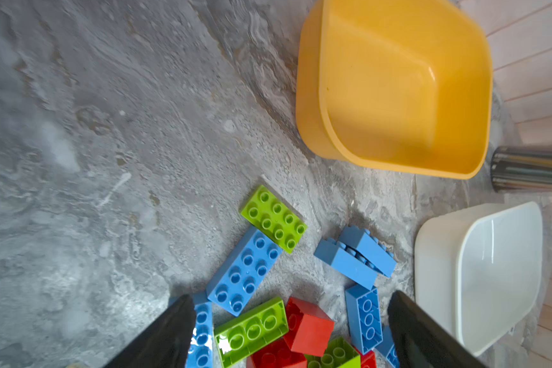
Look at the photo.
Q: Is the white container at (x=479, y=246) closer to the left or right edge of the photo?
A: right
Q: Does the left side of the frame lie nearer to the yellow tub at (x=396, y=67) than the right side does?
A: no
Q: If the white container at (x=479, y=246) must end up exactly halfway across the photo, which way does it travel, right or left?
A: left
